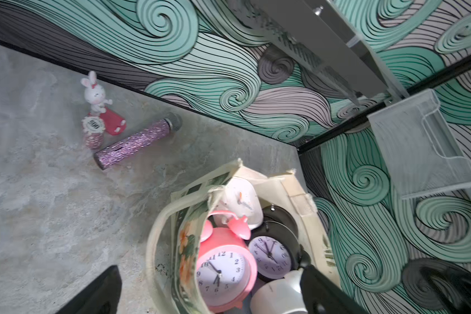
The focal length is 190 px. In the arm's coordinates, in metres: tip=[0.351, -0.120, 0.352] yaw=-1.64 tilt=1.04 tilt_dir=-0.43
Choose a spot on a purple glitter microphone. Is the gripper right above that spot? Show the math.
Purple glitter microphone: pixel (135, 143)
Where the gripper would land: (116, 268)
Offset right in the picture ≈ -0.015 m (measured parallel to the ground, though from here the point appears right of the landing spot)
Offset up in the picture ≈ 0.241 m
Picture right, in the arm's axes = (cos(yaw), sin(yaw)) = (cos(-1.64), sin(-1.64)) = (-0.069, -0.998)
Picture up, in the arm's axes = (-sin(yaw), cos(yaw)) = (0.998, -0.069)
Move = offset right × picture right + offset up × picture up = -0.015 × (-0.069, -0.998) + 0.241 × (0.998, -0.069) = (0.242, -0.002) m
Goal = tip + move = (0.351, -0.120) + (0.242, -0.002) = (0.593, -0.122) m
Distance to move = √(0.242² + (-0.002)²) = 0.242 m
Lined up (within 0.02 m)? 0.242 ≥ 0.02, so no
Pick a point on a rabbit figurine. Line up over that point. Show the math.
Rabbit figurine: pixel (94, 91)
Where the gripper would land: (116, 268)
Offset right in the picture ≈ -0.114 m
Offset up in the picture ≈ 0.294 m
Picture right, in the arm's axes = (cos(yaw), sin(yaw)) = (cos(-1.64), sin(-1.64)) = (-0.069, -0.998)
Picture up, in the arm's axes = (-sin(yaw), cos(yaw)) = (0.998, -0.069)
Move = offset right × picture right + offset up × picture up = -0.114 × (-0.069, -0.998) + 0.294 × (0.998, -0.069) = (0.301, 0.093) m
Goal = tip + move = (0.351, -0.120) + (0.301, 0.093) = (0.652, -0.027) m
Distance to move = √(0.301² + 0.093²) = 0.315 m
Already lined up (within 0.02 m)? 0.315 ≥ 0.02, so no
